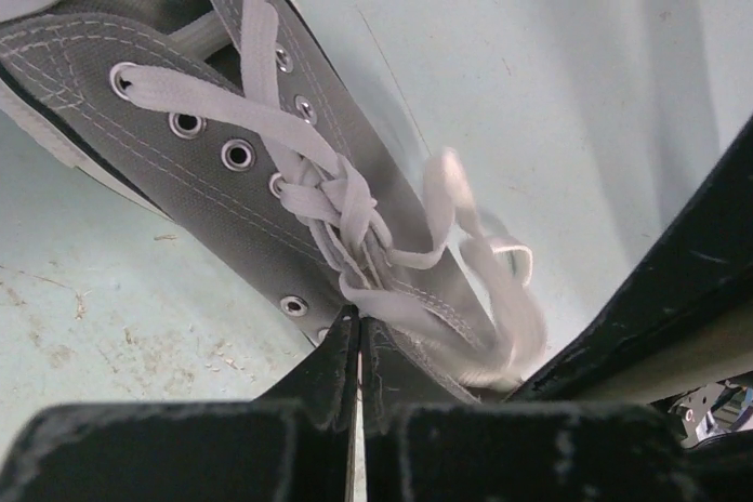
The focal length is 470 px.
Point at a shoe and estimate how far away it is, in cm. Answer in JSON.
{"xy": [181, 96], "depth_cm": 11.4}
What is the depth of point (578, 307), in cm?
29.6
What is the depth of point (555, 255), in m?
0.279
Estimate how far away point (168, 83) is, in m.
0.114
